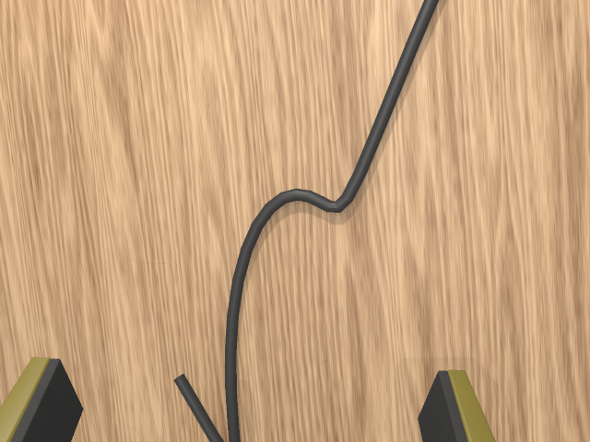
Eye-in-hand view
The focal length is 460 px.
**Question:** How far should the hand move laterally to line up with point (495, 194)? Tell me briefly.
**Answer:** Just about 10.0 cm right.

**Question:** Is the closest approach of the TCP's axis to point (135, 114) within 4 cm? (yes/no)
**Answer:** no

**Question:** State the distance between the gripper fingertips and point (489, 370). Answer in a sentence.
**Answer:** The gap is 14.4 cm.

**Question:** Quick check: fingertips to point (495, 194), along the approach axis, how far? Tell me briefly.
**Answer:** About 10.5 cm, forward only.

**Question:** distance camera point (135, 114)
Answer in a sentence.
**Answer:** I'd say 23.9 cm.

